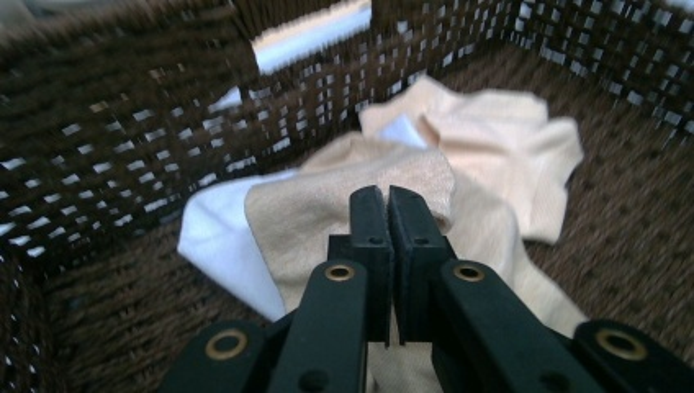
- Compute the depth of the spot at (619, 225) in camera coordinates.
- It's 20.1 cm away.
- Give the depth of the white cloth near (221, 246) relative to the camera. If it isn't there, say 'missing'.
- Approximately 17.6 cm.
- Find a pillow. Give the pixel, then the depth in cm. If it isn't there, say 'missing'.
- missing
